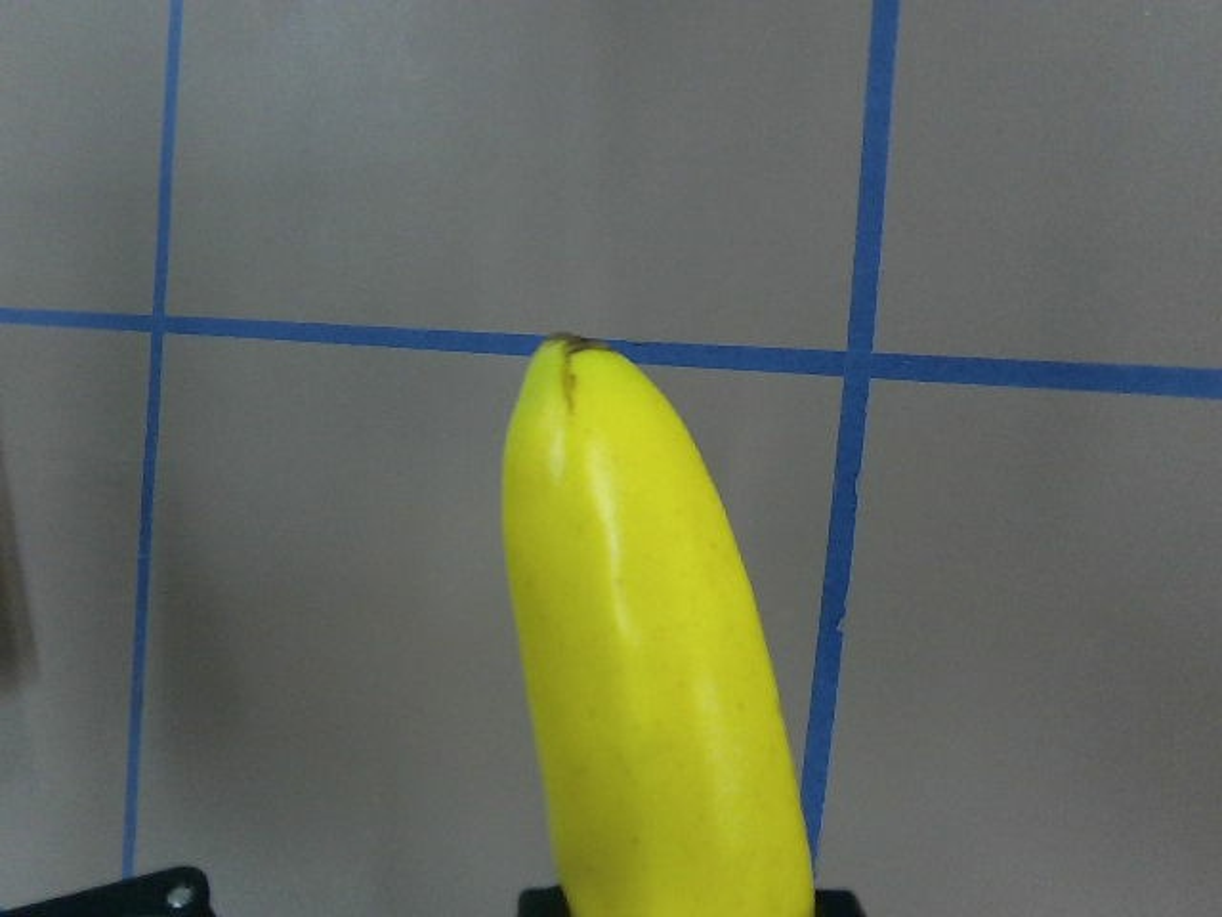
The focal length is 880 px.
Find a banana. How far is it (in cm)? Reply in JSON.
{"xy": [652, 686], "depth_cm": 13.7}
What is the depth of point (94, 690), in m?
0.55
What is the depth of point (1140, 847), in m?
0.31
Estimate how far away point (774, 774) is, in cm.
14.2
